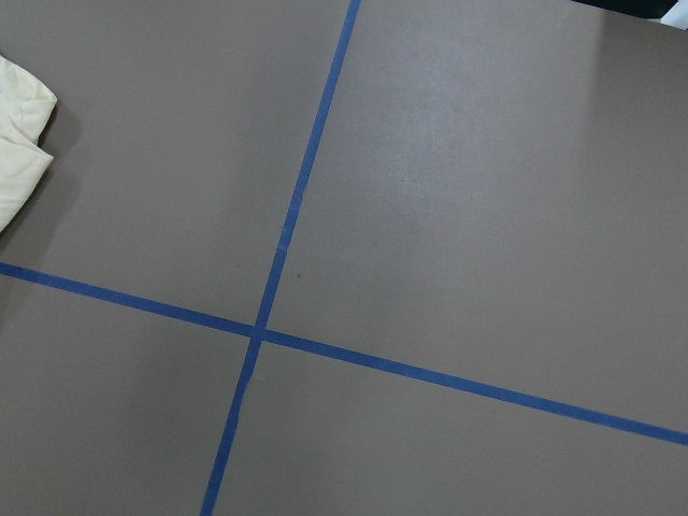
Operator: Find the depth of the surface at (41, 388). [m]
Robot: 0.411 metres
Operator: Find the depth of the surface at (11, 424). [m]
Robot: 0.405 metres
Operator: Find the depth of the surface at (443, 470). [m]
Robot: 0.411 metres
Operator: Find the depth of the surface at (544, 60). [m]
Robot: 0.494 metres
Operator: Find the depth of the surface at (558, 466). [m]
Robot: 0.416 metres
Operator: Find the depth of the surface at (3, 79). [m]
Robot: 0.467 metres
